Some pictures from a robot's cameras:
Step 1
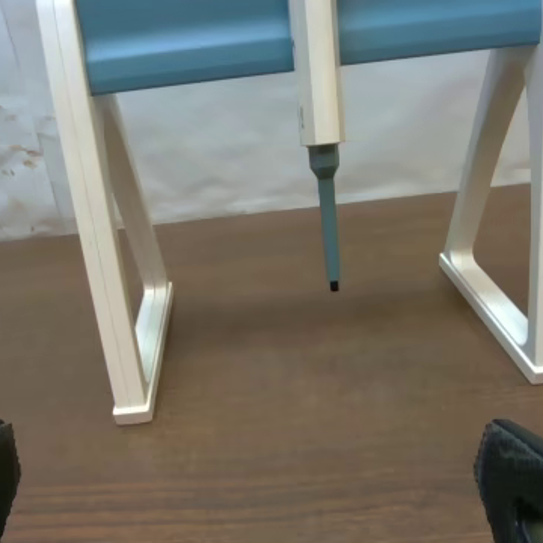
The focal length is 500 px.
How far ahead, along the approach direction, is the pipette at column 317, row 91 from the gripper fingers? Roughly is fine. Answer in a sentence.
The fingertips would draw level with the pipette at column 317, row 91 after a forward move of 203 mm.
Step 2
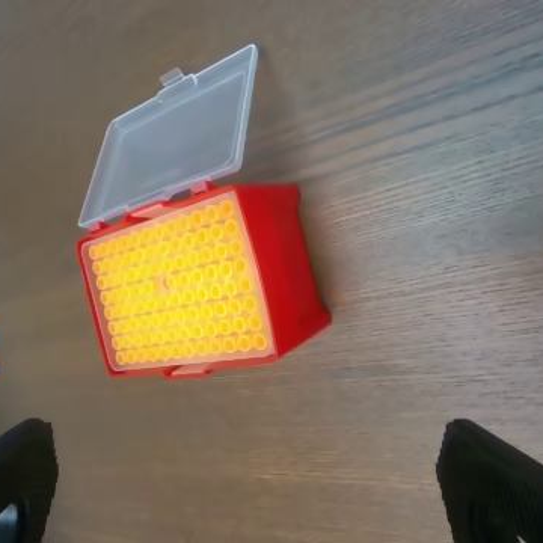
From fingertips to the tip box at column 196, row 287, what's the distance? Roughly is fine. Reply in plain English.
Straight-line range from the fingertips to the tip box at column 196, row 287: 154 mm.
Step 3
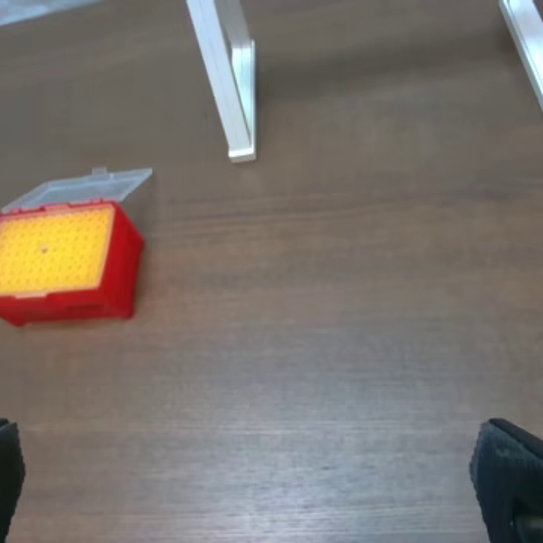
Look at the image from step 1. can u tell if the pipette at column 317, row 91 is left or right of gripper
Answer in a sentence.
For alignment with the pipette at column 317, row 91, the direction of travel is right.
